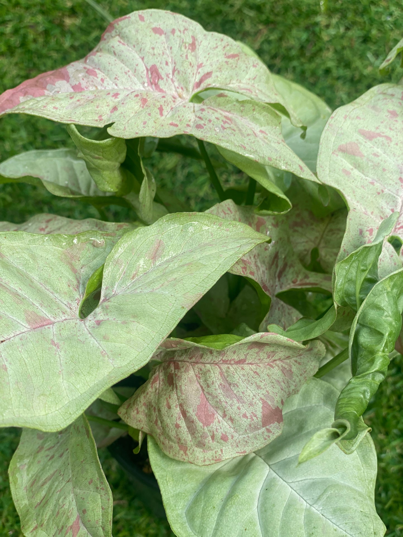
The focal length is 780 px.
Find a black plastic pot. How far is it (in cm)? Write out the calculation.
Pixel: (139, 473)
Opposite edges: (120, 438), (164, 517)
Span in pixels = √((164 - 120)² + (517 - 438)²) = 90 px
Real span ≈ 6.1 cm
Depth = focal length × real span / span in pixels = 780 × 6.1 / 90 = 52.9 cm
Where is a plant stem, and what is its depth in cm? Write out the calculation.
Pixel: (211, 170)
Opposite edges: (198, 139), (223, 201)
Span in pixels = √((223 - 198)² + (201 - 139)²) = 67 px
Real span ≈ 3.9 cm
Depth = focal length × real span / span in pixels = 780 × 3.9 / 67 = 45.4 cm
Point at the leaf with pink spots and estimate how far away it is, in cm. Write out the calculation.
Pixel: (219, 396)
Opposite edges: (132, 426), (323, 355)
Span in pixels = √((323 - 132)² + (426 - 355)²) = 204 px
Real span ≈ 10.0 cm
Depth = focal length × real span / span in pixels = 780 × 10.0 / 204 = 38.2 cm
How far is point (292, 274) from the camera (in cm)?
44.0
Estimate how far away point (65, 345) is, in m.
0.341
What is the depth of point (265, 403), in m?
0.384
